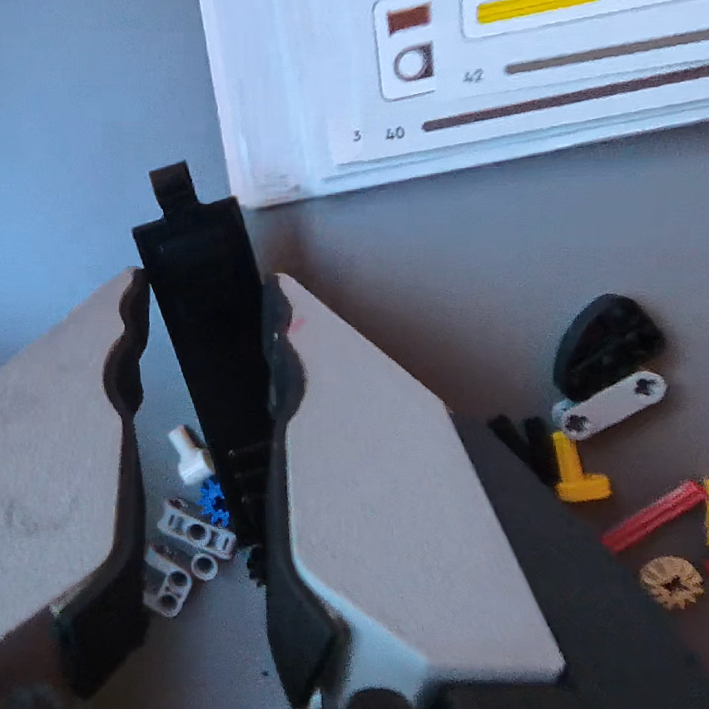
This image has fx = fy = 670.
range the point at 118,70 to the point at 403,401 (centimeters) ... 12.0
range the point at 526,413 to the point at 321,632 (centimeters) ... 11.5
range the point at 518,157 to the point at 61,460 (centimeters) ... 12.7
